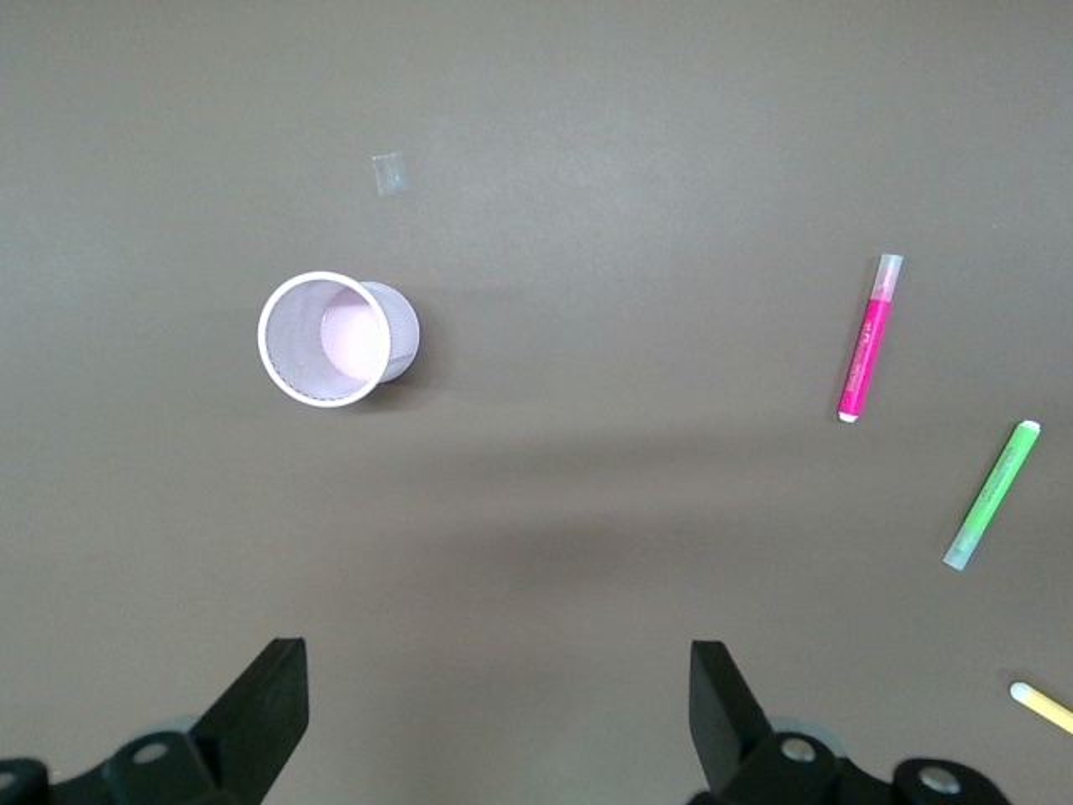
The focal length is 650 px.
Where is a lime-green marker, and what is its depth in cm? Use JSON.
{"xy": [1023, 436], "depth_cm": 50.6}
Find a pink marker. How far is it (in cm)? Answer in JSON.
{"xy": [869, 339], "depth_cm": 49.7}
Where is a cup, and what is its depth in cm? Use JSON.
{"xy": [337, 336], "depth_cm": 49.7}
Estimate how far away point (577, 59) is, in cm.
48.6
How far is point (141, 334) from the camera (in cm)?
53.9
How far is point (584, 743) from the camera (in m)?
0.582
